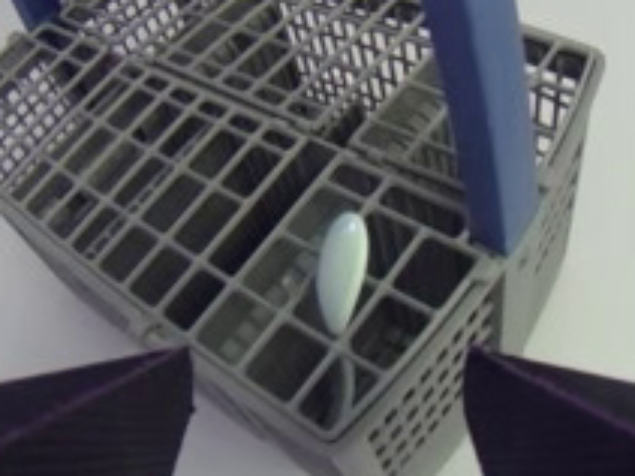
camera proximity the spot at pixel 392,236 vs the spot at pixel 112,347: spot at pixel 392,236
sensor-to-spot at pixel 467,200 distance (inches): 6.2
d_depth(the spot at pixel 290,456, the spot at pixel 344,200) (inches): 3.1
